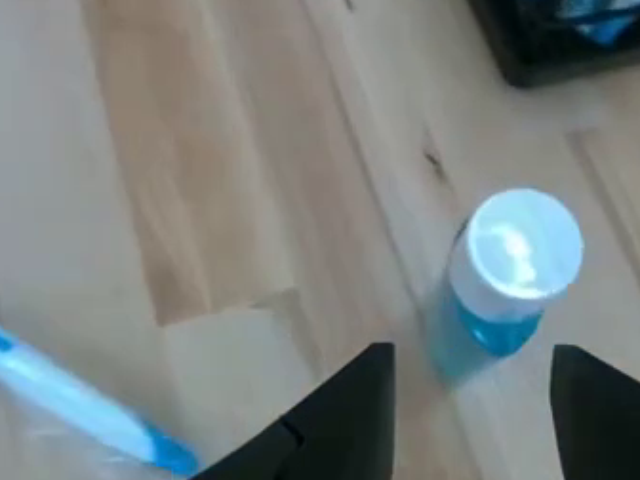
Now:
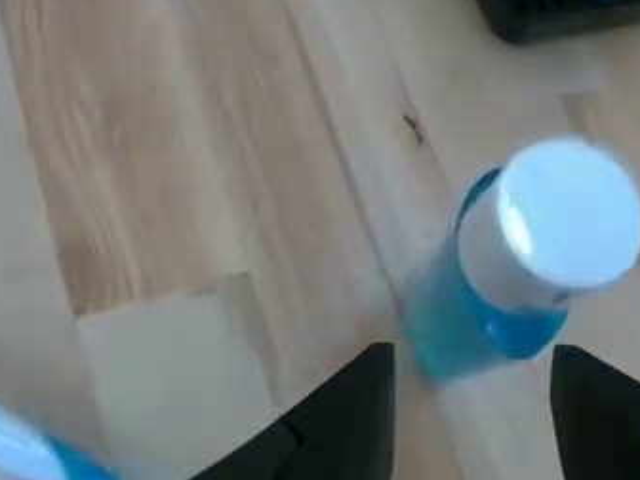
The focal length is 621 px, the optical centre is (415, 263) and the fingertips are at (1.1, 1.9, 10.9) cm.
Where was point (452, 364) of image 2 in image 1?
[460, 365]
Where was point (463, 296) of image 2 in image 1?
[455, 306]
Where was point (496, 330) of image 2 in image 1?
[484, 335]
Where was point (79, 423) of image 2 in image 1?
[165, 411]
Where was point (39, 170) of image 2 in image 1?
[133, 214]
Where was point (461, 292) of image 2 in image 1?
[454, 303]
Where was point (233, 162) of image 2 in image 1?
[283, 200]
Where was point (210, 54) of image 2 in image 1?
[265, 111]
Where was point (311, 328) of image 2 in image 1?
[348, 336]
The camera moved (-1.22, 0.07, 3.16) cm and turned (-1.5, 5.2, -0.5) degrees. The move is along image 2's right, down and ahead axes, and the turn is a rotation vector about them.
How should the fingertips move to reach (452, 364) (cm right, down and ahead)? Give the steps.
Same point in image 1: (460, 365)
Lens distortion: small
Corrected for the turn = (460, 365) rotated by (1.5, -5.2, 0.5) degrees = (403, 348)
Disparity in x = 403 - 452 = -49 px
Pixels from centre = 403 - 415 = -12 px
Depth = (focal length · move right - pixels from centre · move ahead) / disparity = (621 · (-1.22) - (-12) · 3.16) / (-49) = (-757.62 - (-37.92)) / (-49) = -719.7 / (-49) = 14.7 cm
Right of the camera = (x - centre x) · depth / focal length = (452 - 415) · 14.7 / 621 = 0.9 cm
Down from the camera = (y - centre y) · depth / focal length = (364 - 263) · 14.7 / 621 = 2.4 cm
From the fingertips = (right, down, depth) - fingertips = (0.9, 2.4, 14.7) - (1.1, 1.9, 10.9) = (-0.2, 0.5, 3.8) cm
Would closing now pinch that exact spot? no
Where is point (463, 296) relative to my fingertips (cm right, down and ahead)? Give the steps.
Same point in image 1: (455, 306)
Lens distortion: small
Corrected for the turn = (455, 306) rotated by (1.5, -5.2, 0.5) degrees = (398, 290)
Disparity in x = 398 - 463 = -65 px
Pixels from centre = 398 - 415 = -17 px
Depth = (focal length · move right - pixels from centre · move ahead) / disparity = (621 · (-1.22) - (-17) · 3.16) / (-65) = (-757.62 - (-53.72)) / (-65) = -703.9 / (-65) = 10.8 cm
Right of the camera = (x - centre x) · depth / focal length = (463 - 415) · 10.8 / 621 = 0.8 cm
Down from the camera = (y - centre y) · depth / focal length = (296 - 263) · 10.8 / 621 = 0.6 cm
From the fingertips = (right, down, depth) - fingertips = (0.8, 0.6, 10.8) - (1.1, 1.9, 10.9) = (-0.3, -1.3, -0.1) cm
Would closing now pinch that exact spot? maybe
